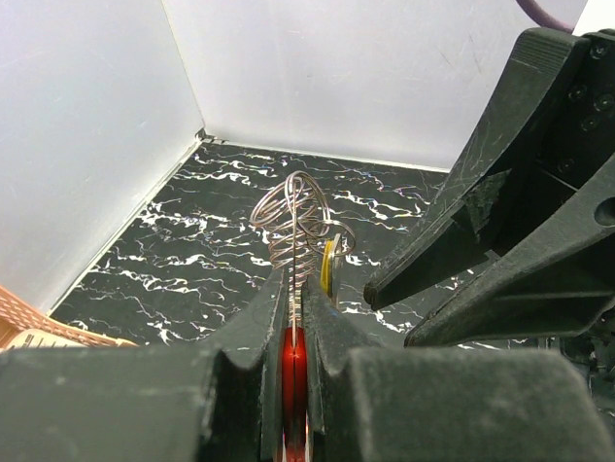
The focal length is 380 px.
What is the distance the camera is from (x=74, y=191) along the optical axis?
0.645 meters

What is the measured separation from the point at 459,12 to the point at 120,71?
1.906 ft

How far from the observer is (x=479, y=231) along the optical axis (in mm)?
167

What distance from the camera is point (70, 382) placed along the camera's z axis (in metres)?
0.031

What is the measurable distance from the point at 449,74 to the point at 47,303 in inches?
30.01

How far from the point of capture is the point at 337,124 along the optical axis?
78.4 cm

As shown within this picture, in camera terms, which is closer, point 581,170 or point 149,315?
point 581,170

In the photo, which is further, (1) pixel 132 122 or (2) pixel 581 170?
(1) pixel 132 122

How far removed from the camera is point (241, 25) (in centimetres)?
70.3

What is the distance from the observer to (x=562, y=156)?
14.8 centimetres

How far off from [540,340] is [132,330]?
1.853 ft

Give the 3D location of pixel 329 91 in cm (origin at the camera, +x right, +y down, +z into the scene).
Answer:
(4.3, -26.7, 73.4)

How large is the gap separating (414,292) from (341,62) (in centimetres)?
60.9

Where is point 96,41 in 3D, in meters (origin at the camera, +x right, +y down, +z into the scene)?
(-0.358, -0.322, 0.634)

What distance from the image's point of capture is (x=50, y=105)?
0.584 meters

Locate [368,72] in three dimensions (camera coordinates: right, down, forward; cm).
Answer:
(10.8, -28.0, 67.5)

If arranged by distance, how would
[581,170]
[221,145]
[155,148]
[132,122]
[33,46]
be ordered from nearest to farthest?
[581,170] → [33,46] → [132,122] → [155,148] → [221,145]

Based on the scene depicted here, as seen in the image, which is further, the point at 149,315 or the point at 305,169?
the point at 305,169

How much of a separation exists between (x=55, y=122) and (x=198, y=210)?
0.272 meters

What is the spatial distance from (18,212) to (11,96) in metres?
0.169

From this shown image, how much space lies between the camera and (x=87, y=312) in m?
0.597

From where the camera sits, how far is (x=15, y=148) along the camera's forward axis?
54.8 cm

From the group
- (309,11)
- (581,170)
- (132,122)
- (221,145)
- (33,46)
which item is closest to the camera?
(581,170)
